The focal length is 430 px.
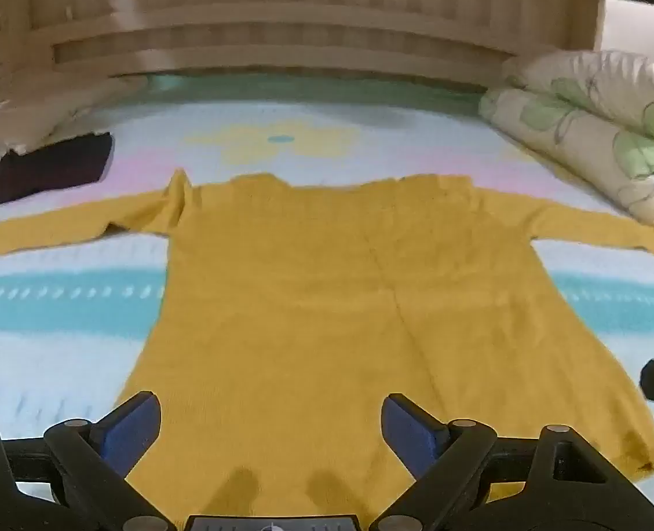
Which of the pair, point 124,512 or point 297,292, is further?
point 297,292

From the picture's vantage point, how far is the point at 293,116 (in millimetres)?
883

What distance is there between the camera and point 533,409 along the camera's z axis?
10.36 inches

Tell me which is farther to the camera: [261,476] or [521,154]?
[521,154]

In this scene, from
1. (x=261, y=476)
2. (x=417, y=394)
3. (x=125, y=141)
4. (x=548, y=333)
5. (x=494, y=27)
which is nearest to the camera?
(x=261, y=476)

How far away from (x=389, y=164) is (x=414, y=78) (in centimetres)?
75.3

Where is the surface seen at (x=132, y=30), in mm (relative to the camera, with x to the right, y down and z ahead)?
(-551, -724, 1067)

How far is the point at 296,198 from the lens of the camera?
0.52 metres

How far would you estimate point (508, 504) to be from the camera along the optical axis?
0.209 ft

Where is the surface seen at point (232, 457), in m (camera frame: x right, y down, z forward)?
(-0.051, 0.107, 0.220)

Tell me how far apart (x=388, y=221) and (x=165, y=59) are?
3.343ft

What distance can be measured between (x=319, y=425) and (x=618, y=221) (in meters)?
0.59

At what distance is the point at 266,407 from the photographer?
25.4 centimetres

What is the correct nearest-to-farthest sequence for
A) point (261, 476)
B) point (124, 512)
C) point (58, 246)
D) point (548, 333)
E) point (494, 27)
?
point (124, 512) < point (261, 476) < point (548, 333) < point (58, 246) < point (494, 27)

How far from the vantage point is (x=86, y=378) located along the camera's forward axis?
0.26m

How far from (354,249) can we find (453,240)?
114mm

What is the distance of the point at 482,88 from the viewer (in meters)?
1.26

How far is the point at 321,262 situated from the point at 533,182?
18.34 inches

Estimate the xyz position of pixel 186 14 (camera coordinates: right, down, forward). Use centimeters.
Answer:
(-38.2, -74.8, 107.0)

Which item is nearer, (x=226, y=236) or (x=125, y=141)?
(x=226, y=236)

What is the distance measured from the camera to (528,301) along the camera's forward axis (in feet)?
1.22

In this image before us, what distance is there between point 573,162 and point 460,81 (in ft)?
2.18

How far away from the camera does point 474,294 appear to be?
1.231 ft
